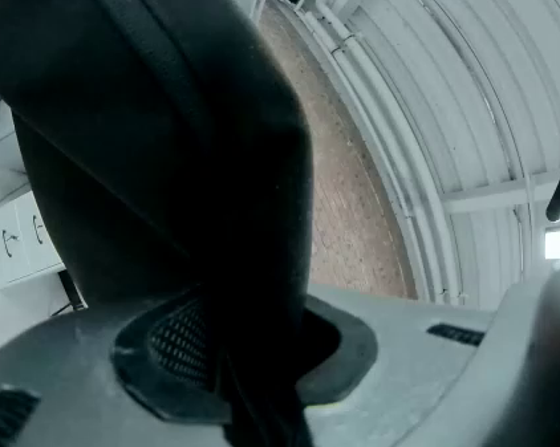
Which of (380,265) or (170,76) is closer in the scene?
(170,76)

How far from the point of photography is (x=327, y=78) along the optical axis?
161.8cm

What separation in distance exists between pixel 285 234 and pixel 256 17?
1.760 m

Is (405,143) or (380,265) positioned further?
(380,265)

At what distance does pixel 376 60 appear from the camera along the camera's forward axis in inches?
58.88

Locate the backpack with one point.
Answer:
(154,104)

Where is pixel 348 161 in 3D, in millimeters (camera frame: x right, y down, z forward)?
(598, -509, 1666)

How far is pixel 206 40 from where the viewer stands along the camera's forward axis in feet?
0.147

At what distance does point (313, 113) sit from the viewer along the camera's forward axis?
60.57 inches

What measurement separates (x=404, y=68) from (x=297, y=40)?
1.055 meters

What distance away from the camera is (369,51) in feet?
4.841

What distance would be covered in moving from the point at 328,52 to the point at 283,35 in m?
0.512

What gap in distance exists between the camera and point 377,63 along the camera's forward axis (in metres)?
1.501

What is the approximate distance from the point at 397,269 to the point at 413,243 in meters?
0.286

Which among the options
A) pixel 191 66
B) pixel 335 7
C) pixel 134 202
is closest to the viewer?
pixel 191 66

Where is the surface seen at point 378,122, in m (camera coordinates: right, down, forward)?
(0.848, -0.777, 1.487)

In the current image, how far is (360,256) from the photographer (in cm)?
170.8

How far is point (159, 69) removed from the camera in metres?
0.047
